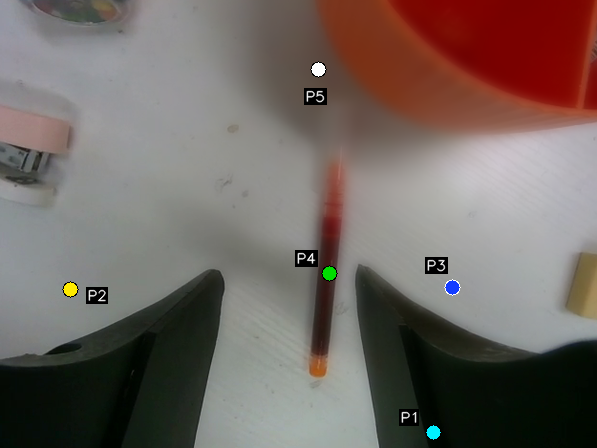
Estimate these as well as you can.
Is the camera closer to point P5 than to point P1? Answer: No.
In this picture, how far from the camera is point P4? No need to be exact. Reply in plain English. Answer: In this image, the depth of point P4 is roughly 0.19 metres.
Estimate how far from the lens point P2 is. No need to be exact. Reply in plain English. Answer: The camera is separated from point P2 by 0.19 metres.
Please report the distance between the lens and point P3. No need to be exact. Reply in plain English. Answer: The range from the camera to point P3 is 0.19 metres.
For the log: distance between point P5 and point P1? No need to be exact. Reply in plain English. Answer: Measured point to point, point P5 and point P1 are 0.16 metres apart.
